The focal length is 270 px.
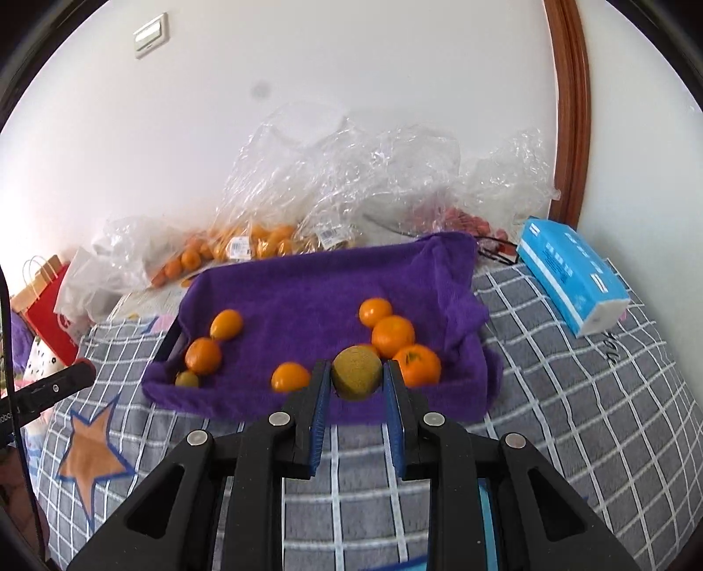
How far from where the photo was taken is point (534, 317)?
24.5 centimetres

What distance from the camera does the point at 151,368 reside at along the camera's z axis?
215 mm

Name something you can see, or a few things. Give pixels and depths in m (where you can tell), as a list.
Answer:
- red paper bag [45,299]
- blue tissue pack [574,274]: 0.215 m
- yellow-green round fruit [356,377]: 0.110 m
- small greenish fruit [188,378]: 0.220 m

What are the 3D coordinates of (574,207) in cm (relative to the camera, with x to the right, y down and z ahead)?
(45.9, -19.4, 40.8)

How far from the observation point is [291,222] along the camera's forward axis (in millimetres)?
418

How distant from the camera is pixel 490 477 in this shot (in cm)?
6.1

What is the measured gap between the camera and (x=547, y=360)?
0.672 ft

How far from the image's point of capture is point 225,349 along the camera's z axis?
0.274m

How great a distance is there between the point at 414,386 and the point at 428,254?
177 mm

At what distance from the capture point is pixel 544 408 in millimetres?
172

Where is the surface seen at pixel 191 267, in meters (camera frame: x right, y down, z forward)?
(-0.301, -0.058, 0.427)

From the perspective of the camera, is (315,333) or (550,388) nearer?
(550,388)

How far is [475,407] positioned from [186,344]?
0.991ft

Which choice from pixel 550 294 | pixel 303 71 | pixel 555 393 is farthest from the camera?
pixel 303 71

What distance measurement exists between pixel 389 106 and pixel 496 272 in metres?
0.314

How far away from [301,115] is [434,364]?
422mm

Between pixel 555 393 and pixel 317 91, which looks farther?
pixel 317 91

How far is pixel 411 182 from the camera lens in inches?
11.85
